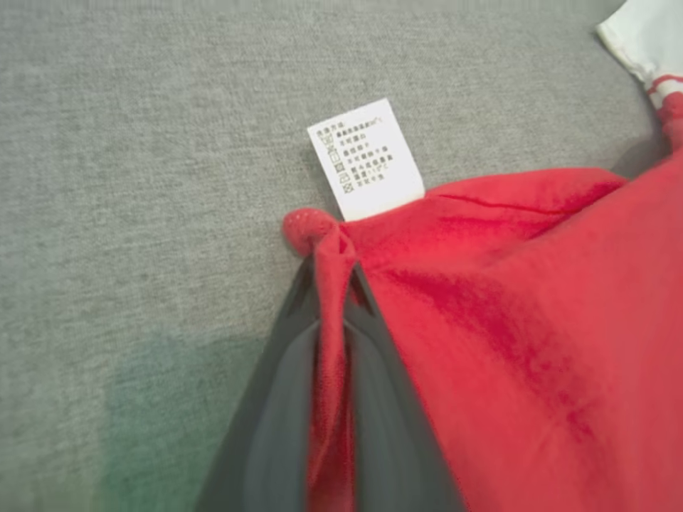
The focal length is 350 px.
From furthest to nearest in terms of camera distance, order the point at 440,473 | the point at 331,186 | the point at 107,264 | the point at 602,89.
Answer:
the point at 602,89
the point at 331,186
the point at 107,264
the point at 440,473

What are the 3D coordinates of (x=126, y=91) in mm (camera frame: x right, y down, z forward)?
(-61, -47, 92)

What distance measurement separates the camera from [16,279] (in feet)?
0.237

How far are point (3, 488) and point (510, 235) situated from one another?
151 mm

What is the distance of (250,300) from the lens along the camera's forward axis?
0.088 m

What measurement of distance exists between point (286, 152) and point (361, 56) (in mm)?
53

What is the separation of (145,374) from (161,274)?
0.023 metres

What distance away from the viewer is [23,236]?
0.245ft

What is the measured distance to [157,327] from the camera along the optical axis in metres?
0.080

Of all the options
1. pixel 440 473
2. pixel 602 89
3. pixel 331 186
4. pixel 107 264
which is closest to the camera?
pixel 440 473

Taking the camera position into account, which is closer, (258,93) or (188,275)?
(188,275)

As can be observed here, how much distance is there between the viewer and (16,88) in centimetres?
8.3

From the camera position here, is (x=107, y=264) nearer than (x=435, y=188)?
Yes

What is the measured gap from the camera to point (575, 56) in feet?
0.559

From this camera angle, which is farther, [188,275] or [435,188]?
[435,188]

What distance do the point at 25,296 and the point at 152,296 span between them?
0.027 meters

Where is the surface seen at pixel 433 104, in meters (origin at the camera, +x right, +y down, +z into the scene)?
(0.034, -0.056, 0.128)

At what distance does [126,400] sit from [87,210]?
4.7 cm

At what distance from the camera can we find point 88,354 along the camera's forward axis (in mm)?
73

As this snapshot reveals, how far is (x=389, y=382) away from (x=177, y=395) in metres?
0.048

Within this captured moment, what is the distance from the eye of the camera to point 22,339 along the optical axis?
7.0 cm

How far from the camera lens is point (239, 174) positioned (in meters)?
0.096

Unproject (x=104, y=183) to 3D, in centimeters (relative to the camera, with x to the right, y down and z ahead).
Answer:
(-6.1, -1.9, 8.4)
